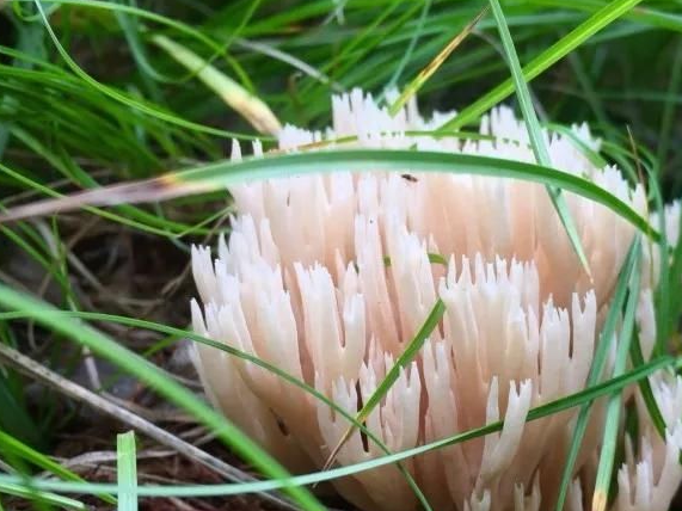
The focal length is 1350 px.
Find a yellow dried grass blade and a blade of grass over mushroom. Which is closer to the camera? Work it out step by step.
Yellow dried grass blade: at (223, 86), depth ≈ 30.5 cm
Blade of grass over mushroom: at (614, 402), depth ≈ 25.2 cm
Depths: 25.2 < 30.5
Closer: blade of grass over mushroom
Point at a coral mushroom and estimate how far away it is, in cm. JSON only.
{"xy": [472, 363], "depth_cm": 24.5}
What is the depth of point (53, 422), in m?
0.295
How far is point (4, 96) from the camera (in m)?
0.281
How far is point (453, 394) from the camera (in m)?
0.245
